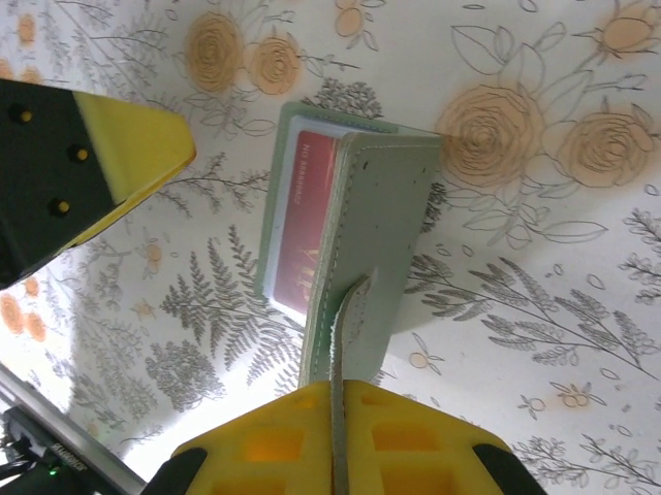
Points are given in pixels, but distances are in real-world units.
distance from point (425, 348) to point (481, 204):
7.1 centimeters.
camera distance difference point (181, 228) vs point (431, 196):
7.4 centimeters.
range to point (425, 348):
18.8 centimeters.
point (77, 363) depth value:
33.6 centimeters.
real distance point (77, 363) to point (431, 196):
32.7 centimeters.
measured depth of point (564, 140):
14.7 centimeters.
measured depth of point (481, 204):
16.4 centimeters.
